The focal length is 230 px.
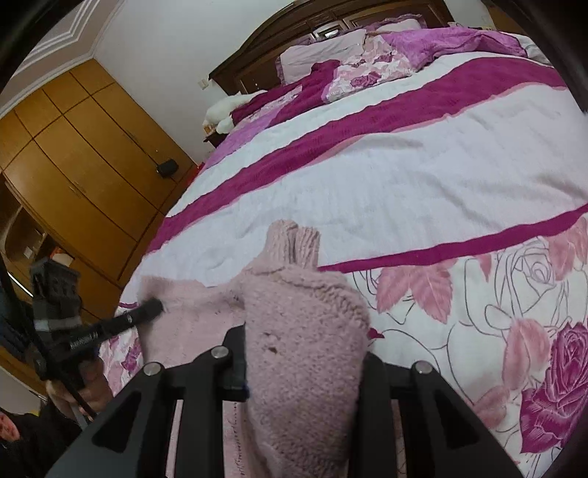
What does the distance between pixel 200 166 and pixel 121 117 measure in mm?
1113

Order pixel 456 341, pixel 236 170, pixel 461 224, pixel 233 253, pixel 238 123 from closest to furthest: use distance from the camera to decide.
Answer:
pixel 456 341, pixel 461 224, pixel 233 253, pixel 236 170, pixel 238 123

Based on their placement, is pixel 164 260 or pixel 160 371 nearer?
pixel 160 371

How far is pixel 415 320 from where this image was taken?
0.128m

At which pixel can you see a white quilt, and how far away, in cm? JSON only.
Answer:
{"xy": [386, 169], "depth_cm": 22.3}

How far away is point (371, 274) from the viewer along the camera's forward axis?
0.172 m

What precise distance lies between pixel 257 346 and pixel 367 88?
0.595 metres

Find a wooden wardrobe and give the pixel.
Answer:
(74, 146)

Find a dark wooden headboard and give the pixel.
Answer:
(330,22)

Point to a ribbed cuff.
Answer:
(289,242)

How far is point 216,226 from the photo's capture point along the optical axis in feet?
1.353

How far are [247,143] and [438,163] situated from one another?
71.3 centimetres

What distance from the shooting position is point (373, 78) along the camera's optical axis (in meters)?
0.424

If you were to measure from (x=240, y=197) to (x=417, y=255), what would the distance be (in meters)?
0.347

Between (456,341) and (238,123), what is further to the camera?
(238,123)

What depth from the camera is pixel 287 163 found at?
1.258 feet

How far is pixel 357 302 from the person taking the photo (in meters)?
0.080

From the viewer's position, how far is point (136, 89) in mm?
1563

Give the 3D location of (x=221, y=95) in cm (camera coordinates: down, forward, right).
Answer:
(-143.4, 163.4, -57.0)

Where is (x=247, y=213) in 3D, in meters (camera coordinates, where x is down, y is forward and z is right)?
(-0.064, 0.363, -0.059)

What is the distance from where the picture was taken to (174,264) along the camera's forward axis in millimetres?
438
